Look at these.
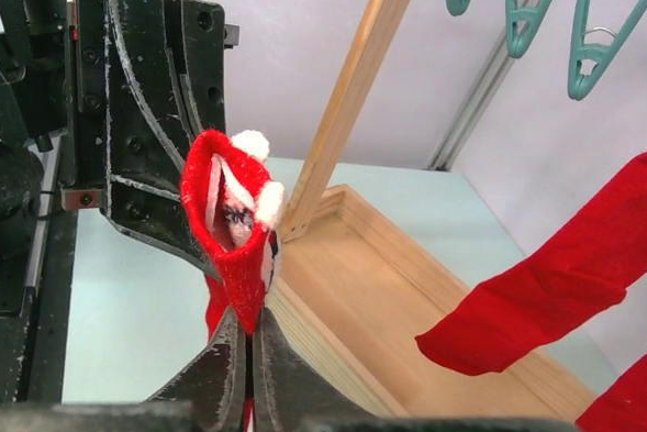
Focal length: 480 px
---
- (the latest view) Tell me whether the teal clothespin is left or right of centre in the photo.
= right
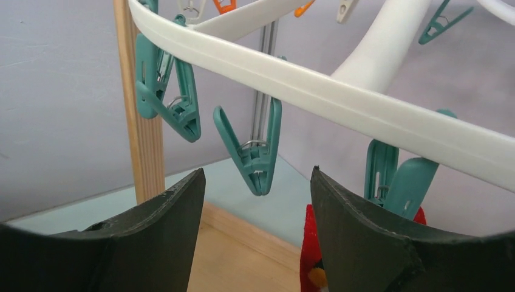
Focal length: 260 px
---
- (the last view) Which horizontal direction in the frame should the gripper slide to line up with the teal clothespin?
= right
